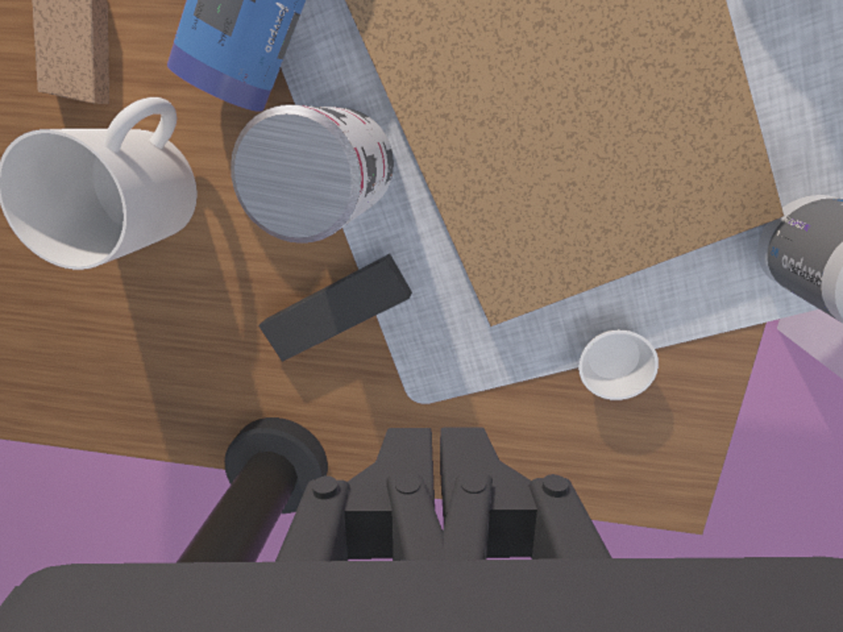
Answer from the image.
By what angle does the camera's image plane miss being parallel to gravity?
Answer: 69 deg.
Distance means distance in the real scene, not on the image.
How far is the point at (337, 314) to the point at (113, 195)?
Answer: 19.9 cm.
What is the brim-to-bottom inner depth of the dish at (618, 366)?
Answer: 1.7 cm.
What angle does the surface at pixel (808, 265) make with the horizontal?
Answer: 90 deg.
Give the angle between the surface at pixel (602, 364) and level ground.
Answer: 0 deg.
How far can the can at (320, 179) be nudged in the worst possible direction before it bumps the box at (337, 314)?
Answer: 3.7 cm.
